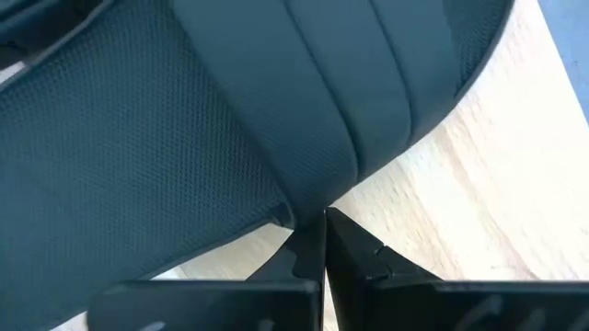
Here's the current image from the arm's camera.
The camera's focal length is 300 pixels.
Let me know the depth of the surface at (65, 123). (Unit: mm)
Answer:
98 mm
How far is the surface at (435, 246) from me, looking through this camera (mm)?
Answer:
147 mm
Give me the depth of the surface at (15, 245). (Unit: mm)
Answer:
102 mm
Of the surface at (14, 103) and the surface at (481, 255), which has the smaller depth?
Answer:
the surface at (14, 103)
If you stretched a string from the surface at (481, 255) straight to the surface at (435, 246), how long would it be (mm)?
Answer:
26 mm
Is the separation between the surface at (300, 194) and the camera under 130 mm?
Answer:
yes
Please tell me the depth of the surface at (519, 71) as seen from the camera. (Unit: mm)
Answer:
140 mm
